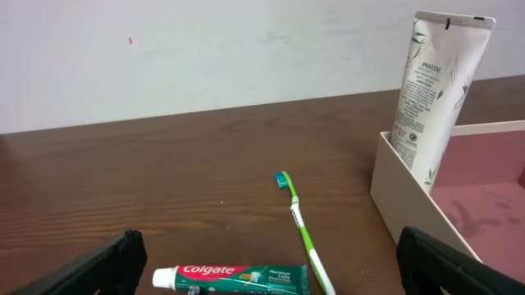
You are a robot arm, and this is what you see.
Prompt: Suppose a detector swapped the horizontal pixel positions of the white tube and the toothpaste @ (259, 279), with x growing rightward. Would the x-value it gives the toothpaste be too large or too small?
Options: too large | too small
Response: too large

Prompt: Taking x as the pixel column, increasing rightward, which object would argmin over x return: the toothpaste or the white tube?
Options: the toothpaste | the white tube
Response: the toothpaste

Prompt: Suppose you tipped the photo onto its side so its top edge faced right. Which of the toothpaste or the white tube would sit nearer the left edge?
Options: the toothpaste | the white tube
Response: the toothpaste

